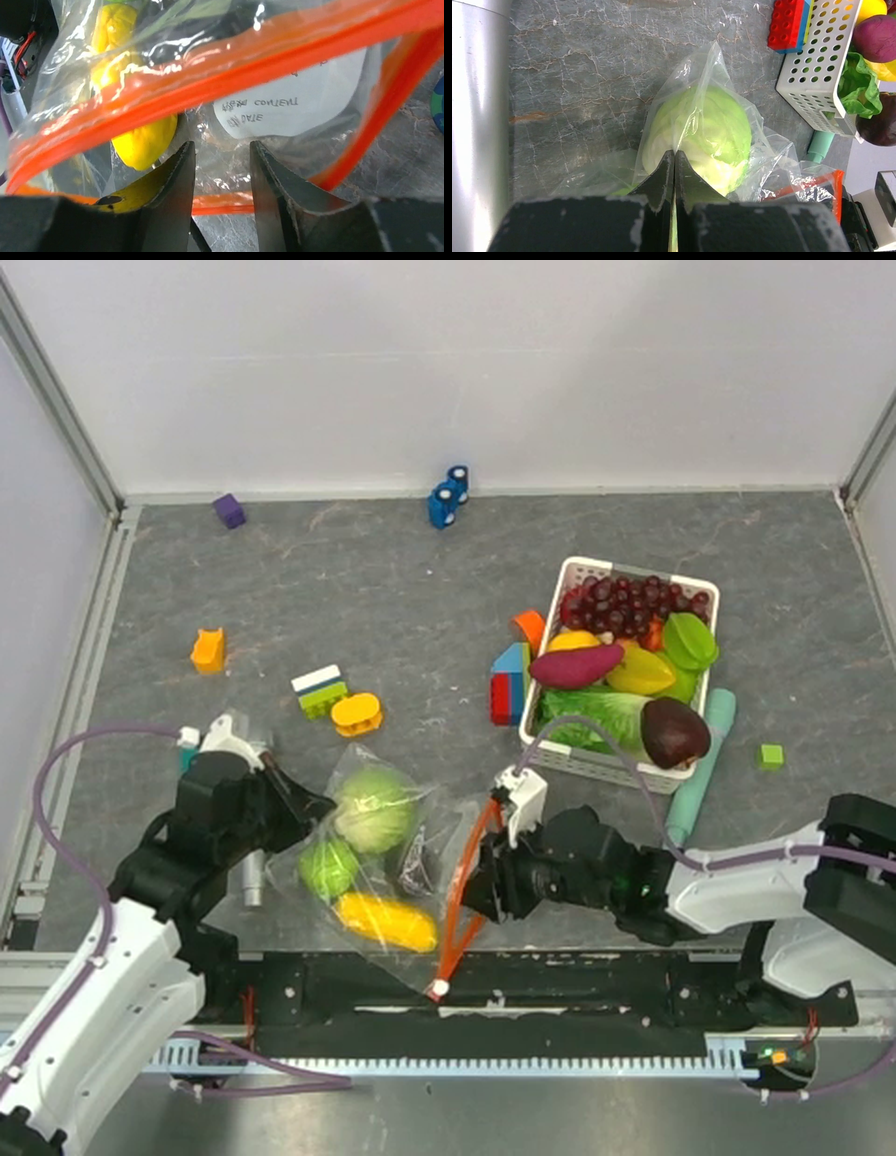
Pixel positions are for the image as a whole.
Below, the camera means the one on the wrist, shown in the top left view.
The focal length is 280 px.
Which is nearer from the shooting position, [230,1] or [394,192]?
[394,192]

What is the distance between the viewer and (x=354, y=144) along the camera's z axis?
0.472ft

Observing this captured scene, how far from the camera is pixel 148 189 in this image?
85 mm

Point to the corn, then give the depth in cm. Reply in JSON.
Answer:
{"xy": [142, 143], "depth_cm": 16.8}

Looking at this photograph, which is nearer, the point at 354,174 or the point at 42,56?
the point at 354,174

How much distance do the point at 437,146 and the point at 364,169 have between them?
0.032m

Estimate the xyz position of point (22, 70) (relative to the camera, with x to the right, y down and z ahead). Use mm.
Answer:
(-223, -62, 314)

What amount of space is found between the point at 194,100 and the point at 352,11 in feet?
0.303

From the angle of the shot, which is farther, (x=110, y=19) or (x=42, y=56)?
(x=42, y=56)

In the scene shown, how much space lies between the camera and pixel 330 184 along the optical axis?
147mm

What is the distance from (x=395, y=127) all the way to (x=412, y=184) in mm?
27

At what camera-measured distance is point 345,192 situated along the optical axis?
0.470ft

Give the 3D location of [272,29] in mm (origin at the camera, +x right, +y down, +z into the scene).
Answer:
(29, -56, 162)

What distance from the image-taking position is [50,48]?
28.5 centimetres

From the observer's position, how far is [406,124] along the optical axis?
5.16 inches

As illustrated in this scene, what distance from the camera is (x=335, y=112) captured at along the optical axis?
14.8cm

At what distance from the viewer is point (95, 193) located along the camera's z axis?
241 millimetres

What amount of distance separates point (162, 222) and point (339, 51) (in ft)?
0.368
